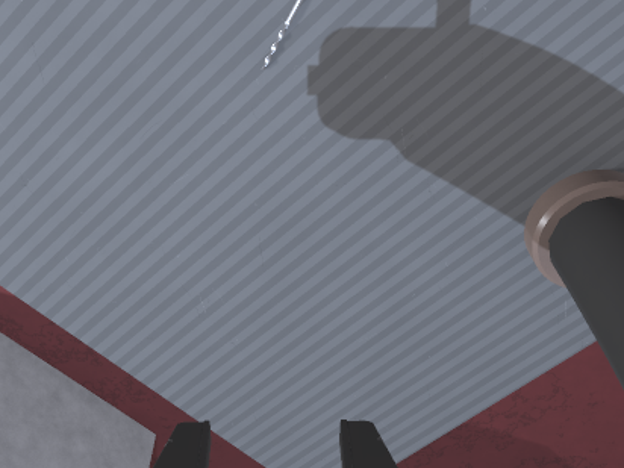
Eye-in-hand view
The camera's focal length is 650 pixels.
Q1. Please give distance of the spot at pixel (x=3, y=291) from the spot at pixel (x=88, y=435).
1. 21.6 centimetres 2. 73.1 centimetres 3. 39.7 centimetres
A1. 3

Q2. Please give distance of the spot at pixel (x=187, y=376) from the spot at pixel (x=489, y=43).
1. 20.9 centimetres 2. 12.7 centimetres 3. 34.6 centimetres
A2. 3

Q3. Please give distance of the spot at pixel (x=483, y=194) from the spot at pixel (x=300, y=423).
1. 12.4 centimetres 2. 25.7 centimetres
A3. 2

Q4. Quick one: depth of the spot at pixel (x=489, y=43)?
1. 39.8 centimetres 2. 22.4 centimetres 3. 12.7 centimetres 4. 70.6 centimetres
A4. 1

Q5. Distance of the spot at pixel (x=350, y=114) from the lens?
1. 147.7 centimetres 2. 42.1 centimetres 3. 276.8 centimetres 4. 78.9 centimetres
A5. 2

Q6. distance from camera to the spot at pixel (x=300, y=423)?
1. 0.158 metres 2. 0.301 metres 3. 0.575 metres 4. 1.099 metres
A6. 3

